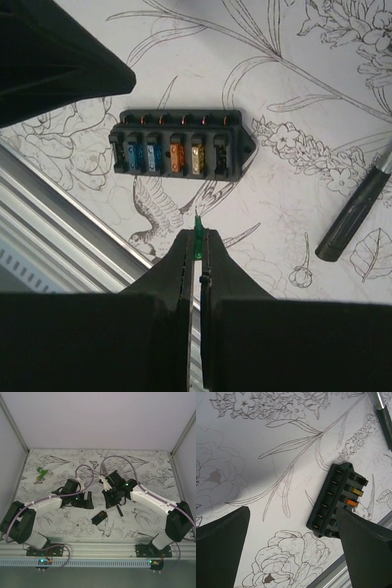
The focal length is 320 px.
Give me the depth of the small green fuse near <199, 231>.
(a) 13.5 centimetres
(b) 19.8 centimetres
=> (a) 13.5 centimetres
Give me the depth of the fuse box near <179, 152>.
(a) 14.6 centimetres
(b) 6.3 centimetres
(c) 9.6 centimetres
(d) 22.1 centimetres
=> (d) 22.1 centimetres
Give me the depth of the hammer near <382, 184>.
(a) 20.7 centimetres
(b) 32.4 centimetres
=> (a) 20.7 centimetres
